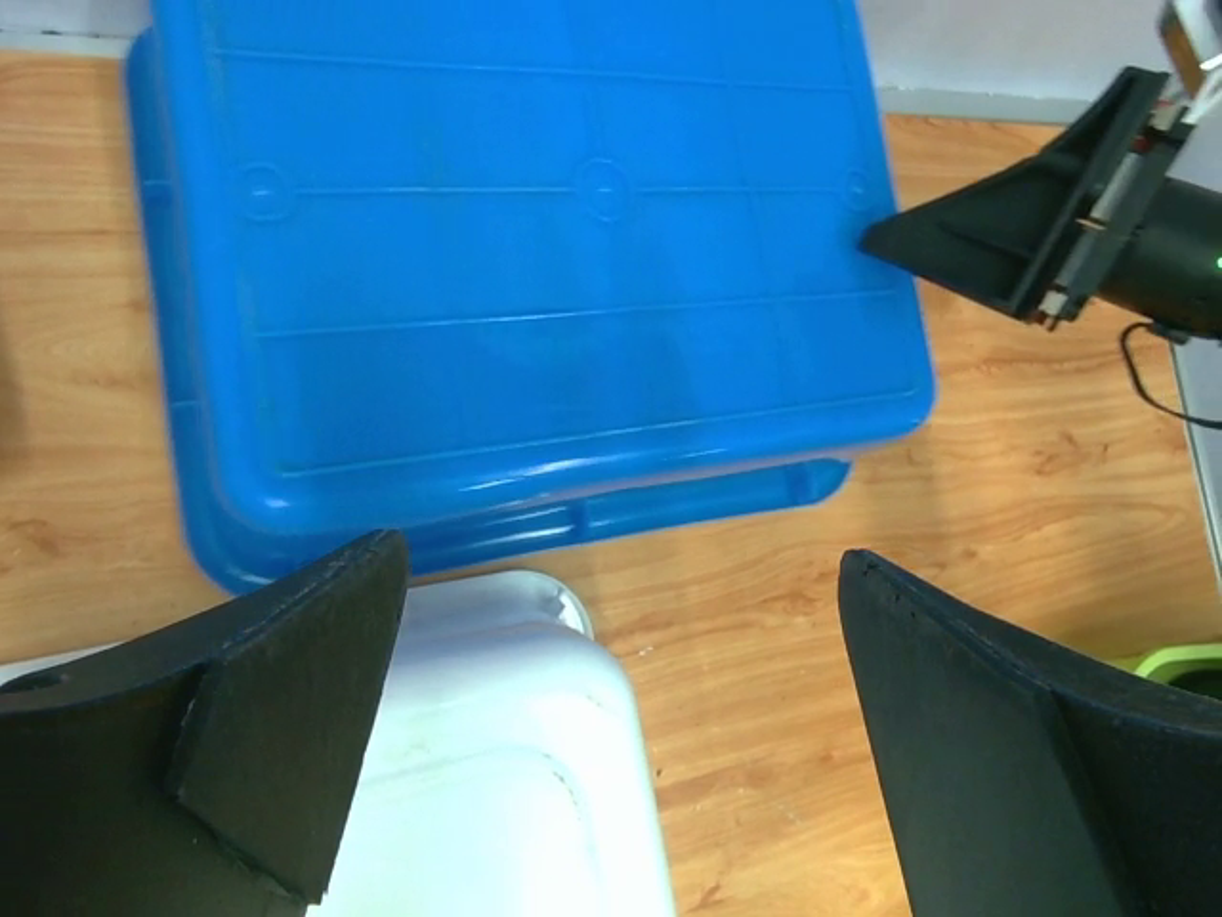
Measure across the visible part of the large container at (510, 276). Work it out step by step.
Actual size ≈ 37.6 cm
Edge pixels: (156, 303), (892, 204)
Apparent size = √((892 - 156)² + (303 - 204)²) = 743 px
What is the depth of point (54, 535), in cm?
34.6
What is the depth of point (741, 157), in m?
0.36
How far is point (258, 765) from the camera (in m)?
0.09
